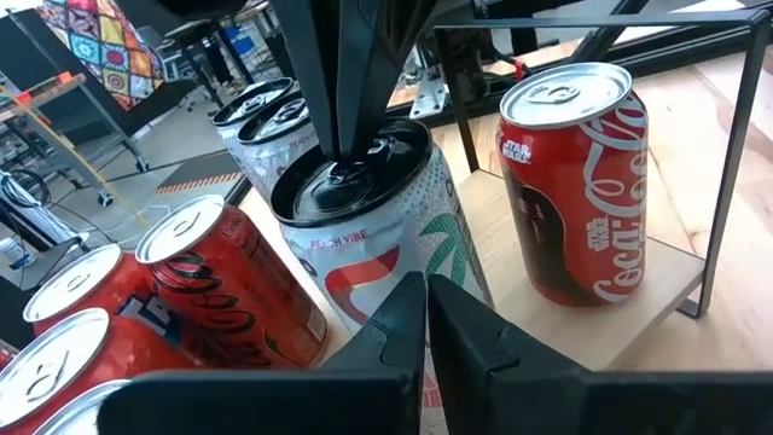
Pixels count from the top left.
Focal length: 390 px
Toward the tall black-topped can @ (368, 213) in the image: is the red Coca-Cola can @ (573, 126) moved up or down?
Down

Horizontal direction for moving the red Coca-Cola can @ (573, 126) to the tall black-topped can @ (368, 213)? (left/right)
Left

